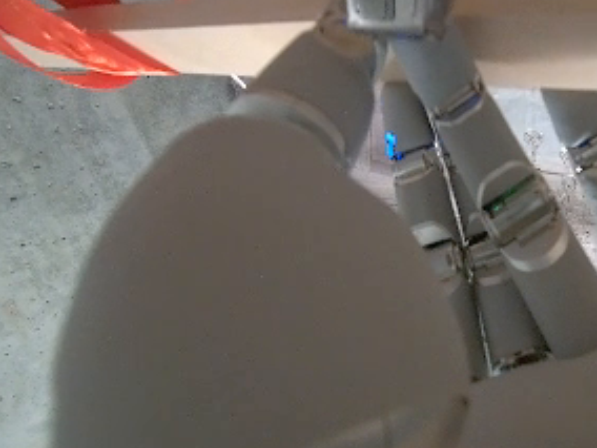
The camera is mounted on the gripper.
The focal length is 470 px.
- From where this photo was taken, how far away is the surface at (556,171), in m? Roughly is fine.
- Looks like 0.60 m.
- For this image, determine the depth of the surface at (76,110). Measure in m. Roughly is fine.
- The surface at (76,110) sits about 0.94 m away.
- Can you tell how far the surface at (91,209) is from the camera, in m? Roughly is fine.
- Approximately 0.98 m.
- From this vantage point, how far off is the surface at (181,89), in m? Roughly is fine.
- 1.06 m.
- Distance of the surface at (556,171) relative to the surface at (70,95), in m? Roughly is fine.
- They're about 0.79 m apart.
